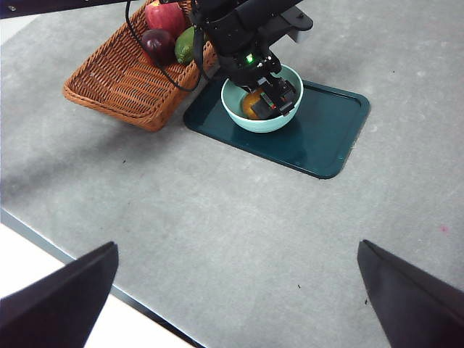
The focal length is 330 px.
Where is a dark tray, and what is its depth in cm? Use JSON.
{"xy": [313, 145], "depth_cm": 47.7}
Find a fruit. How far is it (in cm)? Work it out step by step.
Pixel: (158, 43)
Opposite edges: (158, 29), (158, 62)
Size in pixels = 62 - 29 = 33 px
Actual size ≈ 5.4 cm
Distance from the camera = focal length * actual size / size in pixels = 330 * 5.4 / 33 = 54.0 cm
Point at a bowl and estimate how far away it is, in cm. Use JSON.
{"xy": [233, 94], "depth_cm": 49.2}
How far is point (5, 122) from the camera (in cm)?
59.4
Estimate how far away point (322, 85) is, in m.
0.532
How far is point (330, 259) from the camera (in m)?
0.394
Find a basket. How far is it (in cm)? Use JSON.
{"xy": [117, 83], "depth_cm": 59.2}
